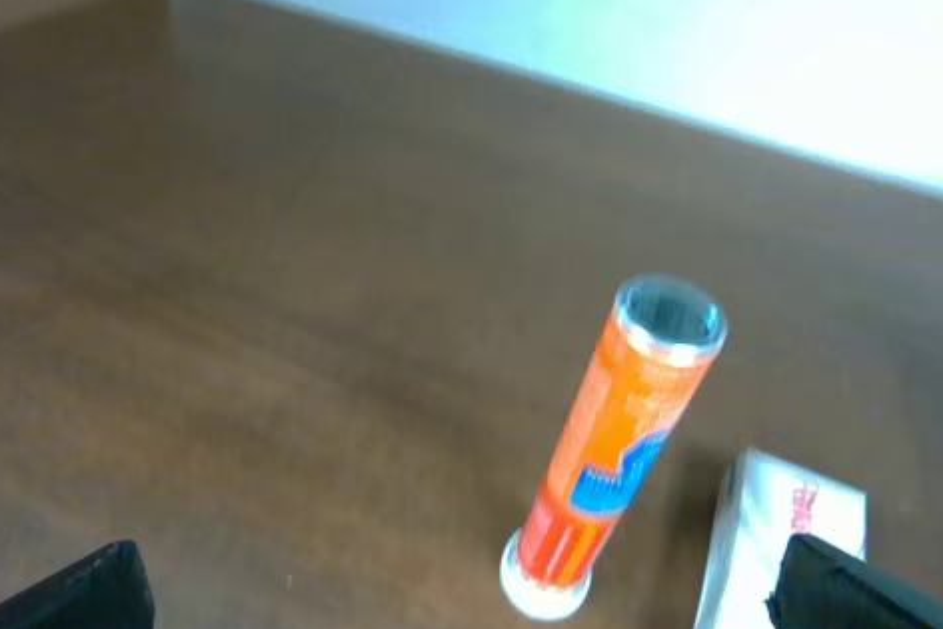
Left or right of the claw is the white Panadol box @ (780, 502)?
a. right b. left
a.
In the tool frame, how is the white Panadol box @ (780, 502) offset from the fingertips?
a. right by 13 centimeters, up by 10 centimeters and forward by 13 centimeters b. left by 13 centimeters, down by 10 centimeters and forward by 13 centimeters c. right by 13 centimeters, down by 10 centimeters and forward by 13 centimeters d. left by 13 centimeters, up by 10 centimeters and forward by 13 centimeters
c.
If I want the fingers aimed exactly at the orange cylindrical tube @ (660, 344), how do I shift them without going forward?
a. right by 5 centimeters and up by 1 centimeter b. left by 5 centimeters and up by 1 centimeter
a.
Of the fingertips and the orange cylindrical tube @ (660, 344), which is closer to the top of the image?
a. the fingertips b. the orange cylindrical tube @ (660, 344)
b.
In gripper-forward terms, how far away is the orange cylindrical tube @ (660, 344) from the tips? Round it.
7 centimeters
